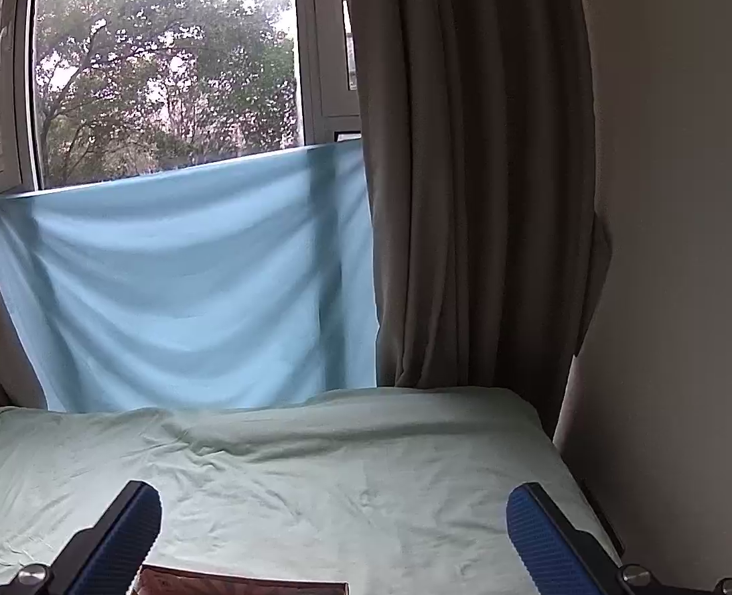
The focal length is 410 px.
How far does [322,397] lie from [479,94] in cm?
79.0

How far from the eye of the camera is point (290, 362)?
3.862ft

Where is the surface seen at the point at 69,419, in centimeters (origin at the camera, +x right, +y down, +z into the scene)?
(-80.2, 29.9, 87.1)

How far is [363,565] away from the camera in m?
0.553

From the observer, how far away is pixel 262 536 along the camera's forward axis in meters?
0.604

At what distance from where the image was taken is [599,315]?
0.879m

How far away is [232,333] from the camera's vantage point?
1.119 metres

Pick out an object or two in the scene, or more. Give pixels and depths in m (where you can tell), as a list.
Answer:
- wall (718, 248)
- bed (397, 482): 0.722 m

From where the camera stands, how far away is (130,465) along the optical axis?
74.9cm

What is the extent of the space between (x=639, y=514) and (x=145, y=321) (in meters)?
1.356

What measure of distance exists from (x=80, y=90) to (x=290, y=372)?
1093 mm

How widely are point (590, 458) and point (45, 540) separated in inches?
49.75

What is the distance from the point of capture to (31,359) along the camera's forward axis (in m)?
1.036

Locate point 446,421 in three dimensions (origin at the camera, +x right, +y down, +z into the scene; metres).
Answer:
(0.176, 0.261, 0.846)

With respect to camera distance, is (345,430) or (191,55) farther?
(191,55)

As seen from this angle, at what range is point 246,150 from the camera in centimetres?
102.0

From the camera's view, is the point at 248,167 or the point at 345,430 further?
the point at 248,167
